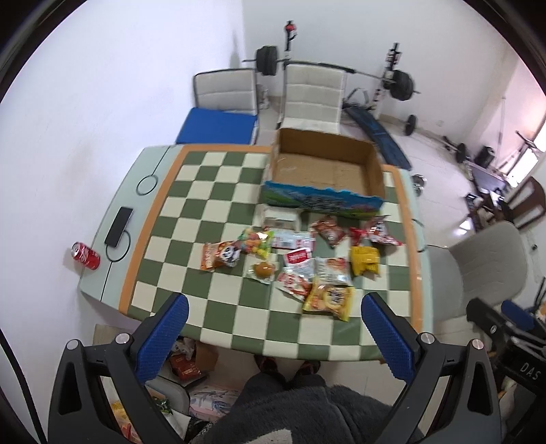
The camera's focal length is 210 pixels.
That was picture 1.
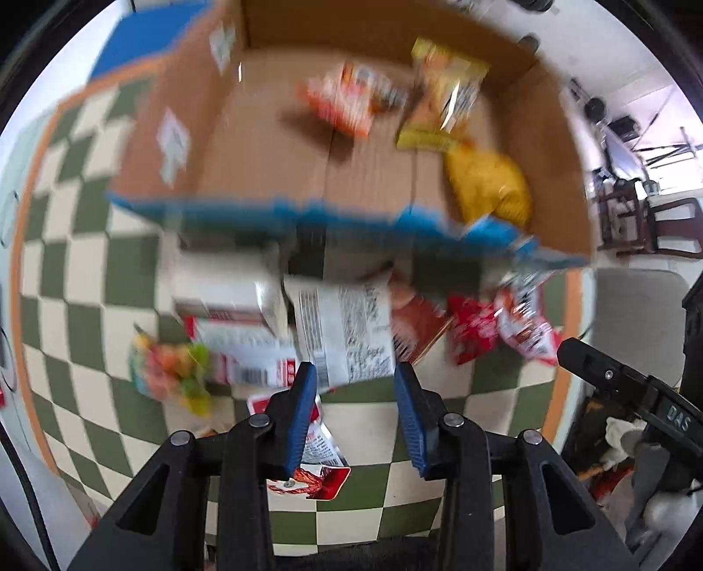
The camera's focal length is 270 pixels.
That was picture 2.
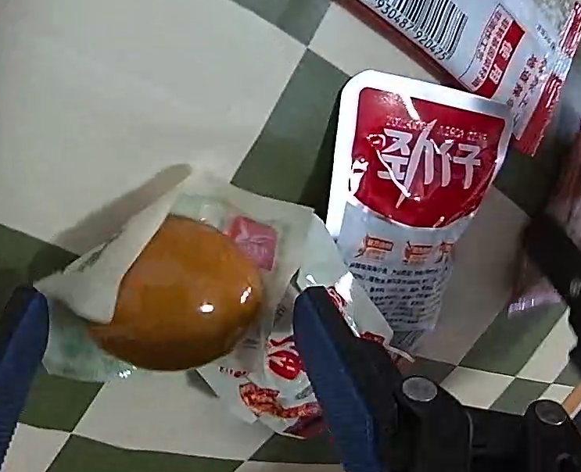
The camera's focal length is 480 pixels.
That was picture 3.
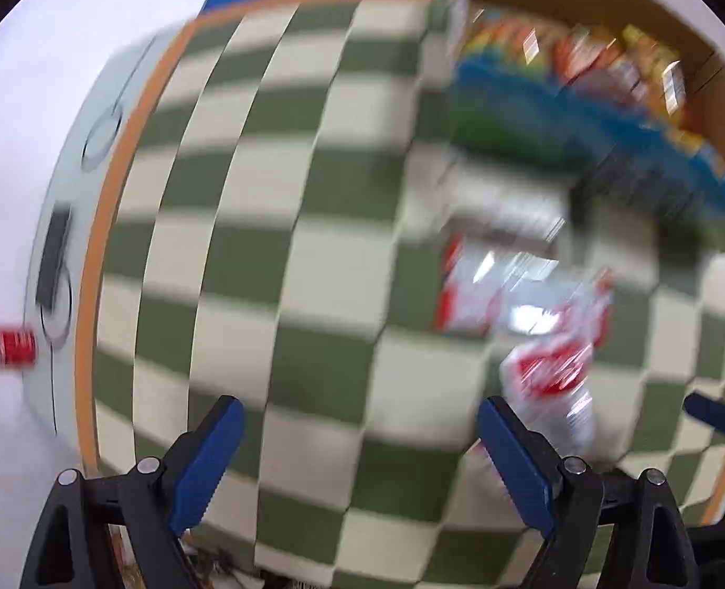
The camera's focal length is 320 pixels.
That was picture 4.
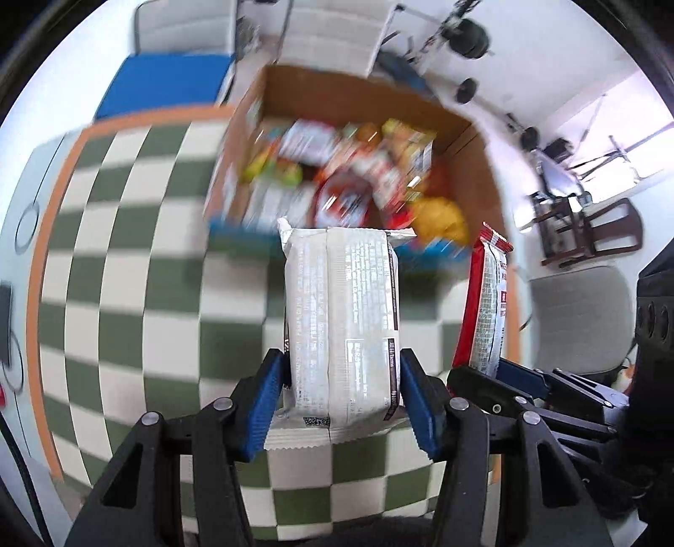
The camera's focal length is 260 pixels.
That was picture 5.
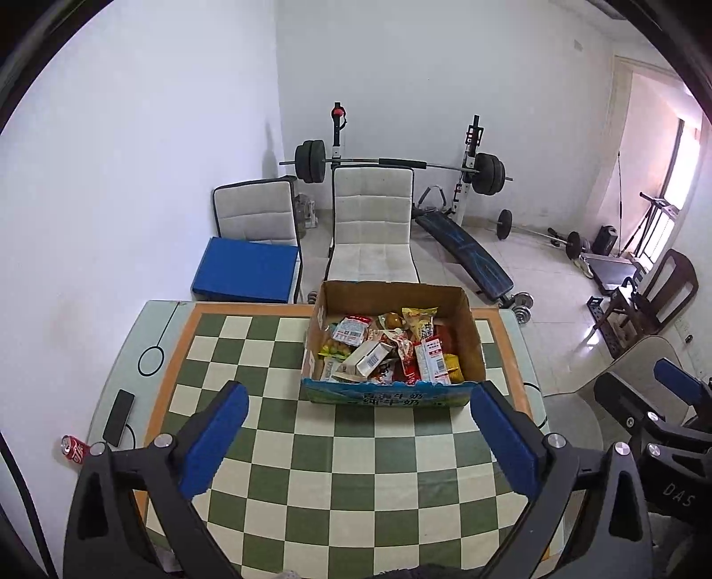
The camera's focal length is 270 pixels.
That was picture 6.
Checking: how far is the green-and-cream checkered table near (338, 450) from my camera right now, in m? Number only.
0.412
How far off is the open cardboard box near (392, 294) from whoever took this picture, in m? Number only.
0.594
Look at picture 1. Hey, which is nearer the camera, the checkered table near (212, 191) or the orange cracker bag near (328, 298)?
orange cracker bag
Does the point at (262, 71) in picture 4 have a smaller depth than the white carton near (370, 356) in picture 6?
Yep
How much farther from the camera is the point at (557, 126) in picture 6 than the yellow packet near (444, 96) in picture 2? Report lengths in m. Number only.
1.400
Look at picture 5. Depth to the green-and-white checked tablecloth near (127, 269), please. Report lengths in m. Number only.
0.235
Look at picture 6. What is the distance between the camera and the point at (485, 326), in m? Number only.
0.612
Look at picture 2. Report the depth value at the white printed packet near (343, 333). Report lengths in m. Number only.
0.221
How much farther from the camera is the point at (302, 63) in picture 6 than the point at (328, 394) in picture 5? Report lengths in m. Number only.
1.307
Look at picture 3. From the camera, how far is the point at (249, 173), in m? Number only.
0.121
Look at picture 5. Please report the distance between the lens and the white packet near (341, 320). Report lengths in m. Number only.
0.105
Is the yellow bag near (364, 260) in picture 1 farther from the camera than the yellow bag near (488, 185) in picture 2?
Yep
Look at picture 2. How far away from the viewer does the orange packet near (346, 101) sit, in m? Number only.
0.181
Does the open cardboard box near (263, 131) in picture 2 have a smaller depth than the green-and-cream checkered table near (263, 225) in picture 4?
Yep
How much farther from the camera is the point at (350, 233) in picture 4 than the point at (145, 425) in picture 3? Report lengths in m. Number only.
0.067
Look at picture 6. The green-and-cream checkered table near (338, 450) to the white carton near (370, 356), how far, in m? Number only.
0.177
